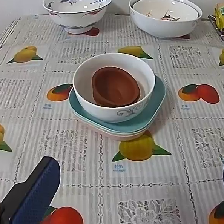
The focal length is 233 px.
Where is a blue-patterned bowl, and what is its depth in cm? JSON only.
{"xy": [77, 6], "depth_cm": 61.1}
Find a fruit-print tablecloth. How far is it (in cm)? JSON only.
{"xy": [157, 186], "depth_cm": 29.9}
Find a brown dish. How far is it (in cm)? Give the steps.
Pixel: (113, 85)
Edge pixels: (92, 87), (139, 87)
Span in pixels = 139 − 92 = 47 px
Physical span ≈ 7.2 cm
Distance from the camera = focal length × physical span ÷ span in pixels = 233 × 7.2 ÷ 47 = 35.7 cm
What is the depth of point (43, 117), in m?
0.367
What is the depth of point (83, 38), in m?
0.552
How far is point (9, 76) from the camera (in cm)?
42.9
